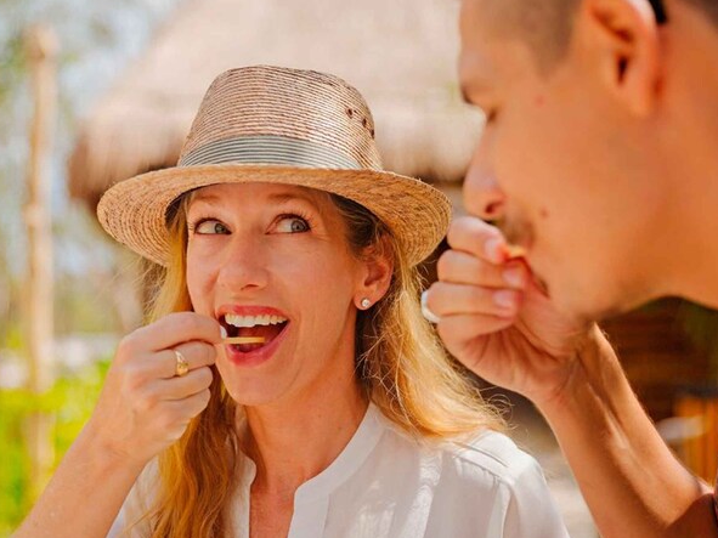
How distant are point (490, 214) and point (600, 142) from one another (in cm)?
22

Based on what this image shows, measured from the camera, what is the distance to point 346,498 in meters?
2.30

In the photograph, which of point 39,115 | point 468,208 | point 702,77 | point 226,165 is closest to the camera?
point 702,77

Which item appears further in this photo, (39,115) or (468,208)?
(39,115)

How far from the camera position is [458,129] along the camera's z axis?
8.61 m

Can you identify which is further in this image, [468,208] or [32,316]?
[32,316]

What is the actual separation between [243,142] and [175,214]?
42cm

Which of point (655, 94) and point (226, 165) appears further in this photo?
point (226, 165)

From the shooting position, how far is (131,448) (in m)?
1.91

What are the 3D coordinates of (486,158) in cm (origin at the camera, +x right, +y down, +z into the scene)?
(15, -13, 127)

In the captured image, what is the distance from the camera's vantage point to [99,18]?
20.1 meters

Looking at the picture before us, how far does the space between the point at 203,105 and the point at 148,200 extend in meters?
0.27

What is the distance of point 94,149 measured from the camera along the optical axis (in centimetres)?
839

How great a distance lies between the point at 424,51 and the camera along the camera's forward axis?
30.8ft

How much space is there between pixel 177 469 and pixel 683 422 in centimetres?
512

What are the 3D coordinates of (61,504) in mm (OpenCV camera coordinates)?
(-559, 443, 1929)

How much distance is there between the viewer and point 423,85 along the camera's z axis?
9.05m

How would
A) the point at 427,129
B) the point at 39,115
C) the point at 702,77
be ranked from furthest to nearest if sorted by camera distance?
1. the point at 427,129
2. the point at 39,115
3. the point at 702,77

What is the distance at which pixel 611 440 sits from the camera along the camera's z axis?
1.67 metres

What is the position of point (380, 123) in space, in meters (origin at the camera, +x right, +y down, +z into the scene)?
(0.18, -1.21, 8.67)

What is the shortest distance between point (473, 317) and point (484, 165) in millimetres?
309

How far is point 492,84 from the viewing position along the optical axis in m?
1.22

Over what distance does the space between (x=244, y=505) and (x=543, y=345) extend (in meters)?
0.98
